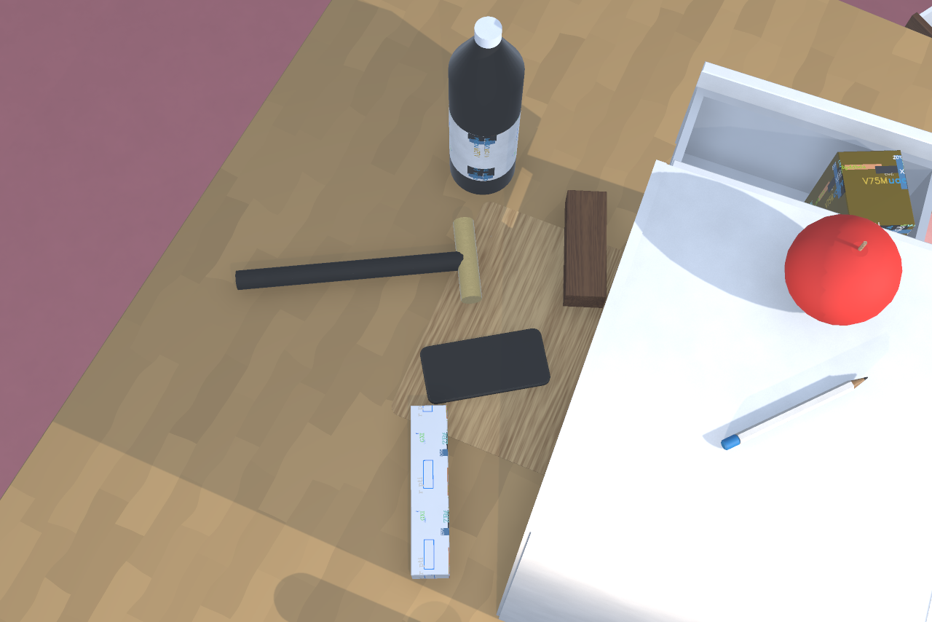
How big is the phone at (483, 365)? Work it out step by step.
True size ≈ 15.5 cm
Endpoints: (423, 376), (545, 355)
Apparent size = √((545 − 423)² + (376 − 355)²) = 124 px
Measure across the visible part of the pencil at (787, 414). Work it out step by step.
True size ≈ 11.3 cm
Endpoints: (722, 446), (867, 377)
Apparent size = √((867 − 722)² + (446 − 377)²) = 161 px
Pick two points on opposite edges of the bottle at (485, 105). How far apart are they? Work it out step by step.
True size ≈ 8.5 cm
Endpoints: (448, 105), (520, 105)
Apparent size = 520 − 448 = 72 px
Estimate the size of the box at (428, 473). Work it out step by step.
True size ≈ 20.1 cm
Endpoints: (428, 406), (430, 578)
Apparent size = √((430 − 428)² + (578 − 406)²) = 172 px
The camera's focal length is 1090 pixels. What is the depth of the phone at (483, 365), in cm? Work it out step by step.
Depth = focal length × true size / apparent size = 1090 × 15.5 / 124 = 136.2 cm
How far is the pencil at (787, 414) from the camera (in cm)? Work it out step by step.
Depth = focal length × true size / apparent size = 1090 × 11.3 / 161 = 76.5 cm
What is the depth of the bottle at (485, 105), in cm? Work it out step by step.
Depth = focal length × true size / apparent size = 1090 × 8.5 / 72 = 128.7 cm
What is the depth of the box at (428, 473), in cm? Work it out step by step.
Depth = focal length × true size / apparent size = 1090 × 20.1 / 172 = 127.4 cm
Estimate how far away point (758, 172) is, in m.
1.117
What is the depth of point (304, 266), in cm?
139.1
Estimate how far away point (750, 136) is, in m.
1.065
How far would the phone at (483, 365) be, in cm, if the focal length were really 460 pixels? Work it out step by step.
Depth = focal length × true size / apparent size = 460 × 15.5 / 124 = 57.5 cm
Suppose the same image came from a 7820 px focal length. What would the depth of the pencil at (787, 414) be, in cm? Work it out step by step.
Depth = focal length × true size / apparent size = 7820 × 11.3 / 161 = 548.9 cm
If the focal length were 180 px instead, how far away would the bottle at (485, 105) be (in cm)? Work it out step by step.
Depth = focal length × true size / apparent size = 180 × 8.5 / 72 = 21.2 cm
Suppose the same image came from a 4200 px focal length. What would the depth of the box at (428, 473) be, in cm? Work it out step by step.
Depth = focal length × true size / apparent size = 4200 × 20.1 / 172 = 490.8 cm
